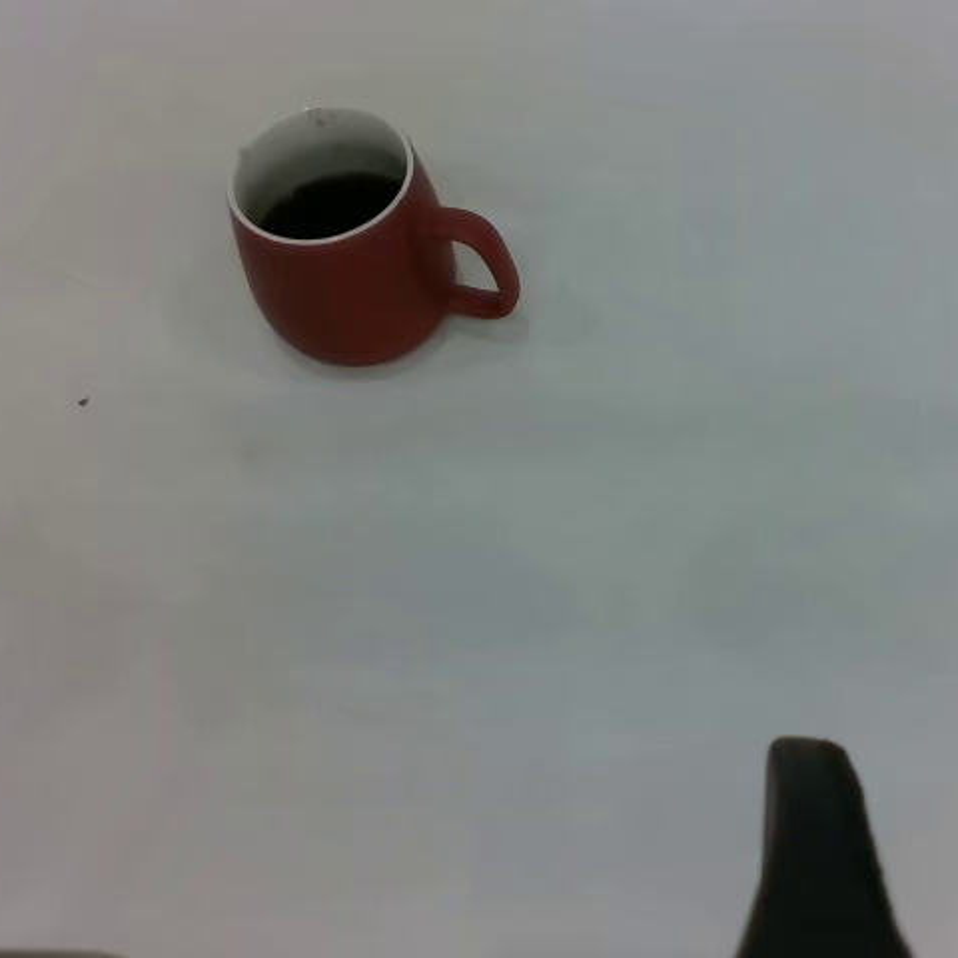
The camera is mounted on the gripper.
Query: Give me the width of the cup, please. I need it in centimeters. Format: JSON
Result: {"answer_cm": 9.2}
Query: Where along the depth axis is the cup, counting from the camera? I need it in centimeters. Format: JSON
Result: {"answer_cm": 51.3}
